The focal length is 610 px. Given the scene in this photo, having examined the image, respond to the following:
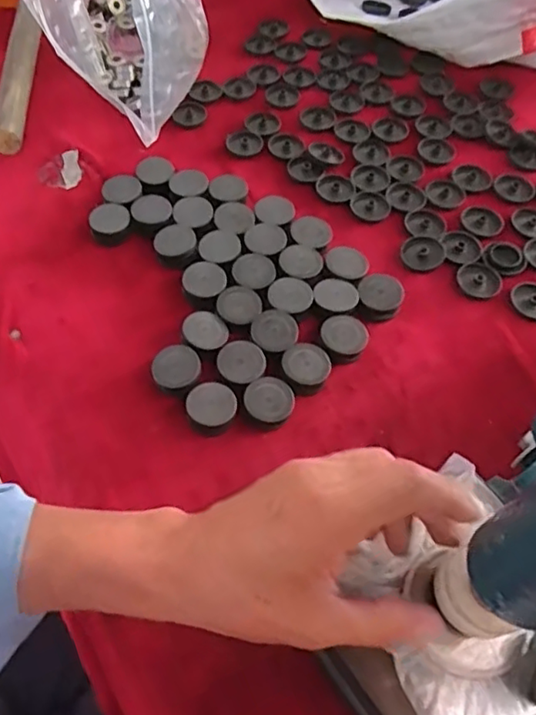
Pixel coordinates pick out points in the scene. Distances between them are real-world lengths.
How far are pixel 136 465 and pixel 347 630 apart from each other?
168mm

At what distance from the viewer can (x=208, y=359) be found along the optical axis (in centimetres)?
42.9

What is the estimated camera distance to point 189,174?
511 mm

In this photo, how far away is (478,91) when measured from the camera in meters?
0.612

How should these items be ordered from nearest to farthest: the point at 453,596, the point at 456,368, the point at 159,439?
the point at 453,596, the point at 159,439, the point at 456,368

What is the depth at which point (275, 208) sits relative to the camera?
50.6cm

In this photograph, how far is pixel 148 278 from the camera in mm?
466

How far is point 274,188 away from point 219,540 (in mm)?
333

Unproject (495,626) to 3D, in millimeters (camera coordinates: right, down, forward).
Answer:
(98, 117, 284)

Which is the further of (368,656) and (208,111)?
(208,111)

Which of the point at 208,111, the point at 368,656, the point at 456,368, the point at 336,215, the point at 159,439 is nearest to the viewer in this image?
the point at 368,656

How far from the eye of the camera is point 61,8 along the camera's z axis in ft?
1.696

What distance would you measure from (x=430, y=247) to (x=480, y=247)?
0.139 ft

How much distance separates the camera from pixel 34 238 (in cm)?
47.8

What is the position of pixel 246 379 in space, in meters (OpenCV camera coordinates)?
(-0.015, 0.015, 0.419)

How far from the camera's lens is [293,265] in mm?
472

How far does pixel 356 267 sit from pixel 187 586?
0.921ft

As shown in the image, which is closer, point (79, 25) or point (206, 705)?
point (206, 705)

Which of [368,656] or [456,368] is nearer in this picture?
[368,656]

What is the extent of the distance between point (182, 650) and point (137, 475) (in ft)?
0.349

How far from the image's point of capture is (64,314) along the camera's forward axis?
0.454m

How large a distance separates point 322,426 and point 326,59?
16.29 inches

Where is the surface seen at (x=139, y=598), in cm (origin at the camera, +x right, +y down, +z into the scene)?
(-6.2, 11.5, 29.4)
